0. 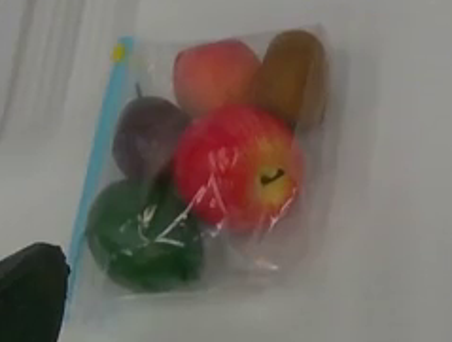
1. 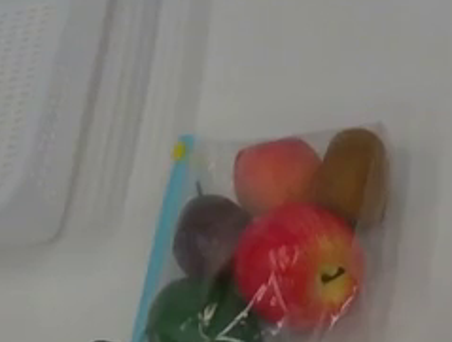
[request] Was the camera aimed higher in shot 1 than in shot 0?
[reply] Yes
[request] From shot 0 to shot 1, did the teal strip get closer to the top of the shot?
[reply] No
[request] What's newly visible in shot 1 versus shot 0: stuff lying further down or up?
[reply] Up
